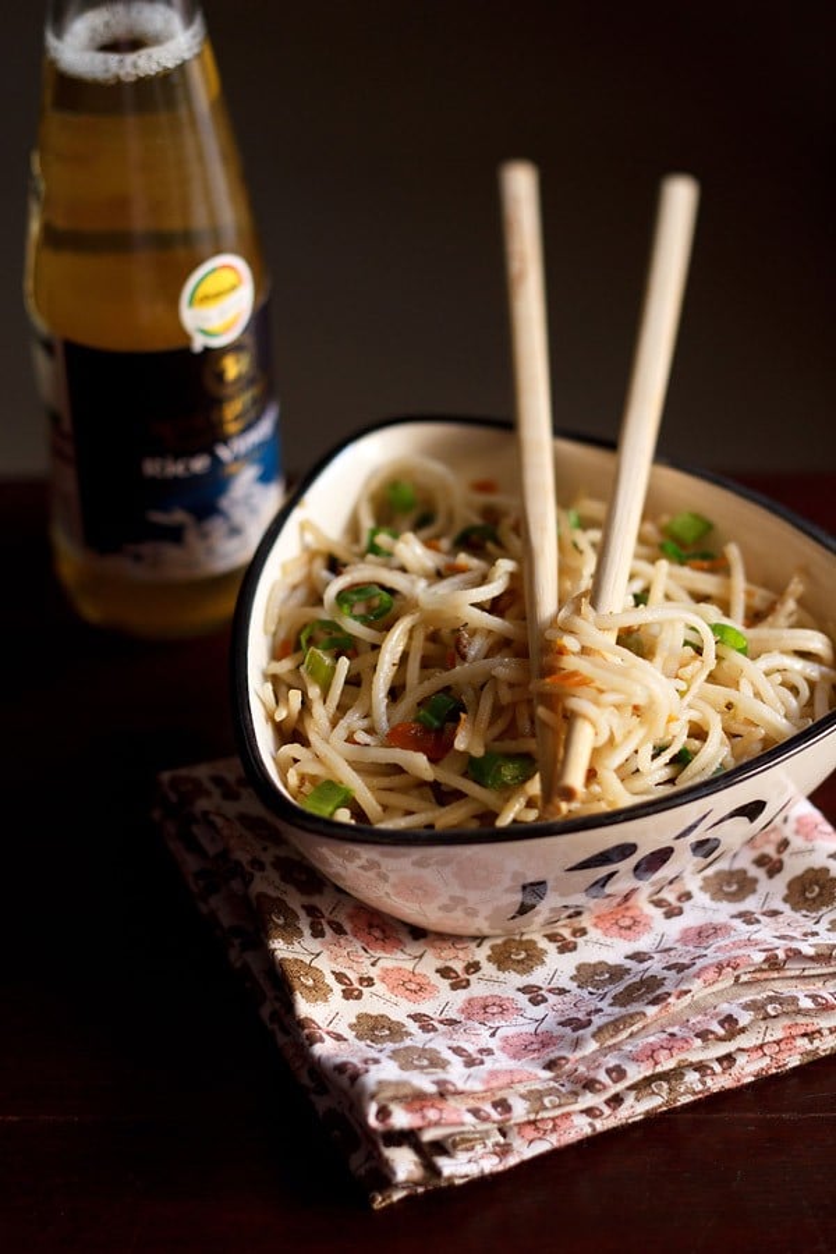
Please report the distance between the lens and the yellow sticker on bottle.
615 millimeters
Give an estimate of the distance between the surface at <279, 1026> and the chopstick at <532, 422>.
150 millimeters
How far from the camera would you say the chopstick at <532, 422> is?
543 millimeters
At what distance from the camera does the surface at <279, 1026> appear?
527 millimeters
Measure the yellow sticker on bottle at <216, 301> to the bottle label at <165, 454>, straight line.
44 millimeters
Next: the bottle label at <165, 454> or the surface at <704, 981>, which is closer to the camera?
the surface at <704, 981>
